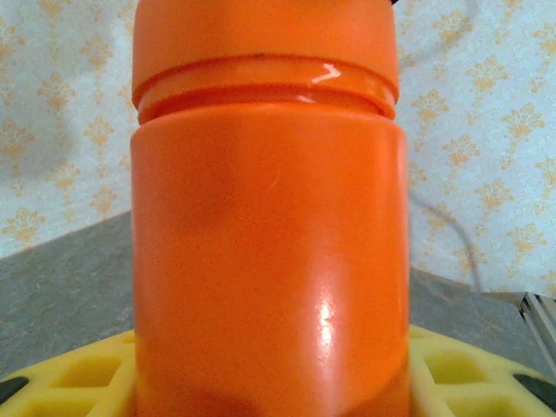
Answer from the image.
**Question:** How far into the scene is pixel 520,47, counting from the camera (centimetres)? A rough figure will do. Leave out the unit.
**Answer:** 51

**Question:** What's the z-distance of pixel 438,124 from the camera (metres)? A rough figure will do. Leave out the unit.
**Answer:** 0.58

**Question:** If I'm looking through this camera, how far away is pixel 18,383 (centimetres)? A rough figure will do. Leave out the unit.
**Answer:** 6

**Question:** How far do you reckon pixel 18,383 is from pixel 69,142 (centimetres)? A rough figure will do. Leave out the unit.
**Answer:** 56

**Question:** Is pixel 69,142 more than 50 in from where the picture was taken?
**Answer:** no

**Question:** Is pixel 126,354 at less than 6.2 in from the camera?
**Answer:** yes

